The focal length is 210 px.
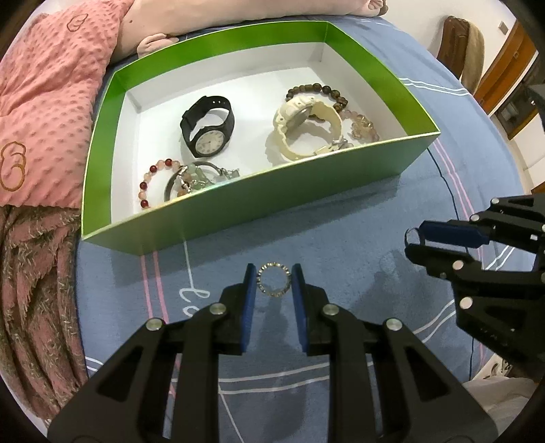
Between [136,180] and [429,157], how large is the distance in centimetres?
33.8

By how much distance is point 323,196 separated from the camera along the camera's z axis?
177mm

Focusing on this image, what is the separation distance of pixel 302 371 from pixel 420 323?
119mm

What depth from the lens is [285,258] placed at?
0.165 m

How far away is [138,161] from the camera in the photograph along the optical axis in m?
0.191

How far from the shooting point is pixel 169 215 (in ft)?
0.370

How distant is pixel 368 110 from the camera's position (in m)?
0.197

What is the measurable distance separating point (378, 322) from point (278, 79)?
0.290m

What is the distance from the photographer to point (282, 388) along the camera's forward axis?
131 mm

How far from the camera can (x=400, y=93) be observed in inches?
5.64

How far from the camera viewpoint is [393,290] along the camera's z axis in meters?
0.155

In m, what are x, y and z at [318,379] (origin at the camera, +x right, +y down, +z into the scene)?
(0.039, 0.135, 0.133)

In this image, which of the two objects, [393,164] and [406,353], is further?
[393,164]

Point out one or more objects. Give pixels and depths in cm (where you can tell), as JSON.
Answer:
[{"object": "blue striped sheet", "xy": [341, 239], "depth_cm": 16.9}, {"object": "pink dotted blanket", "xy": [51, 102]}]

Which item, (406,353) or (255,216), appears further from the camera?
(255,216)

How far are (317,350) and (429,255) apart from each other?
0.329ft

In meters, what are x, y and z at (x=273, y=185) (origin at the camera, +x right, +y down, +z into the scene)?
(0.001, -0.019, 0.124)

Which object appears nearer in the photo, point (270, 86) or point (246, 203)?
point (246, 203)
